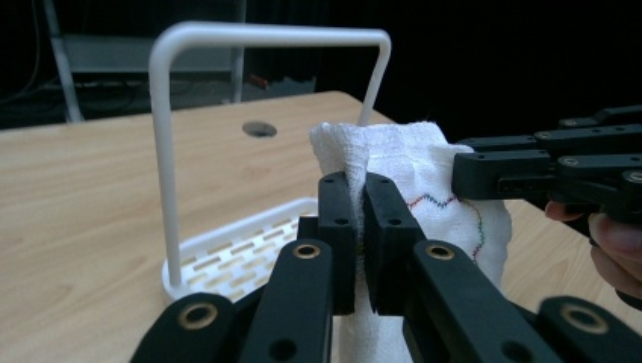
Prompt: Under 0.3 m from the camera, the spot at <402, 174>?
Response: Yes.

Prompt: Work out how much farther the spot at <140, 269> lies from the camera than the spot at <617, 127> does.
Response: 0.096 m.

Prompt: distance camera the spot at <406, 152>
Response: 0.147 m.

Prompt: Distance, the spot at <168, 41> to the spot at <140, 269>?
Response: 0.195 m.

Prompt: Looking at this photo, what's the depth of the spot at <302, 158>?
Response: 0.435 m.

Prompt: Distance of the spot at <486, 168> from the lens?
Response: 0.148 m.

